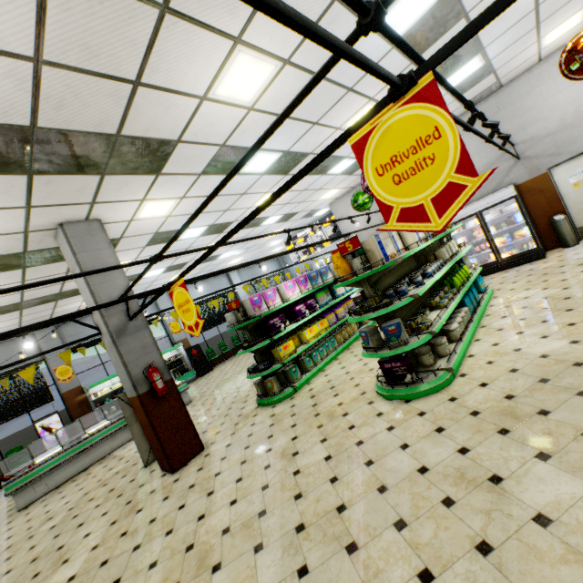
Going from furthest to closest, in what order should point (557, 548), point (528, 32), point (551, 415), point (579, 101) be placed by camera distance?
point (579, 101), point (528, 32), point (551, 415), point (557, 548)

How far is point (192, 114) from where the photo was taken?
13.6 feet

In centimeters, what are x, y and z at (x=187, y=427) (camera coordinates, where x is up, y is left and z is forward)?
(-264, 203, 566)

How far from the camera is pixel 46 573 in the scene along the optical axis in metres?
4.00

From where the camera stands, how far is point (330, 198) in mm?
12156

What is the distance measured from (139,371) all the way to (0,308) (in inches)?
229

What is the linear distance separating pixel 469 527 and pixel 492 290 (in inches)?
262

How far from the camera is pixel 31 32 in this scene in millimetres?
2441

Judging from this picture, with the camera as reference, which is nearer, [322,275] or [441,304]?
[441,304]

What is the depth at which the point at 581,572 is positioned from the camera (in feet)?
5.41

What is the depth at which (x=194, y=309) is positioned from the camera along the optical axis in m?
3.86

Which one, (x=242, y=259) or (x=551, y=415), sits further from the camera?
(x=242, y=259)

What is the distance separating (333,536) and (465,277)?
5624 mm

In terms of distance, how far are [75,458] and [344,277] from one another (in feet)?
29.6

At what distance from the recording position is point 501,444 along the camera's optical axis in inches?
108

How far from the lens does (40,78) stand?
282 centimetres

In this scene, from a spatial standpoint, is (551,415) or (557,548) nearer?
(557,548)

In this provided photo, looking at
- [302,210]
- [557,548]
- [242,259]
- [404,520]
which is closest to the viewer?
[557,548]

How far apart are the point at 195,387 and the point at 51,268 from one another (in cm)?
793

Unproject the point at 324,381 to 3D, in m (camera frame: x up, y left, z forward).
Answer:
(-2.00, -0.74, 6.50)

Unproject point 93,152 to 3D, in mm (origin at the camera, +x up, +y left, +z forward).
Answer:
(1917, 2735, 4023)

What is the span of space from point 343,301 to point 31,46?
842cm

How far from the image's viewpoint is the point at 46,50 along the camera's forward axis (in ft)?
8.59
